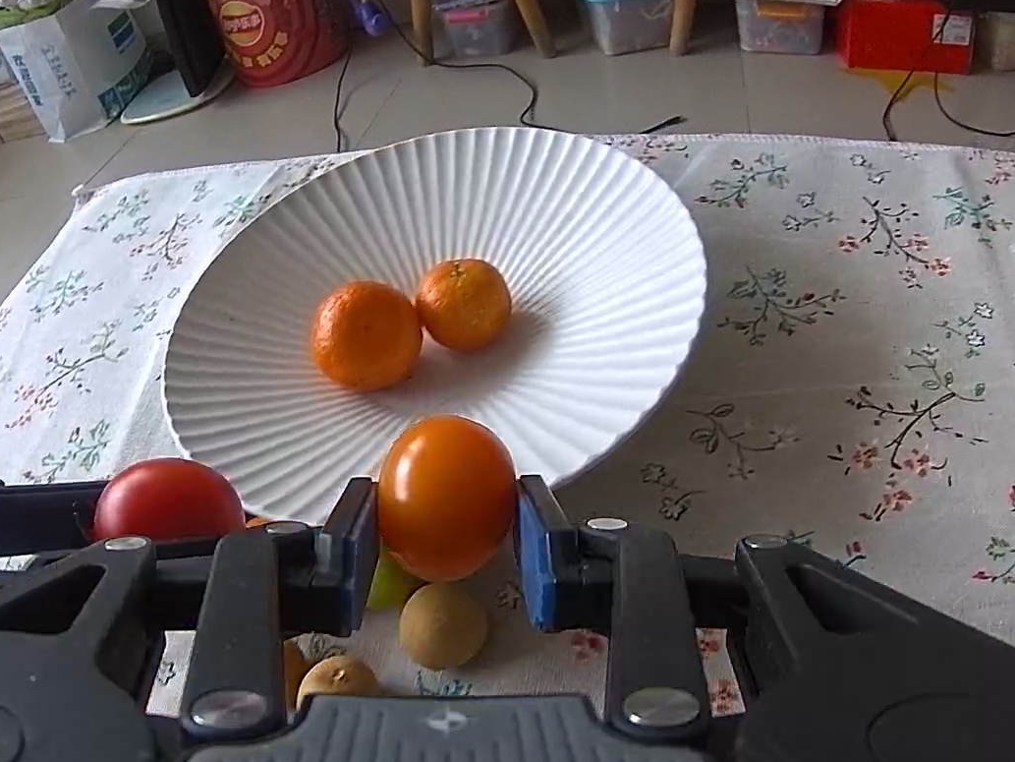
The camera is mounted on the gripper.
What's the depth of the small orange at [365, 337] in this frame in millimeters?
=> ~263 mm.
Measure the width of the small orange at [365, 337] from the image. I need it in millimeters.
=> ~41 mm.
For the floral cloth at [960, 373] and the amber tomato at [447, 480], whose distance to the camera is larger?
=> The floral cloth.
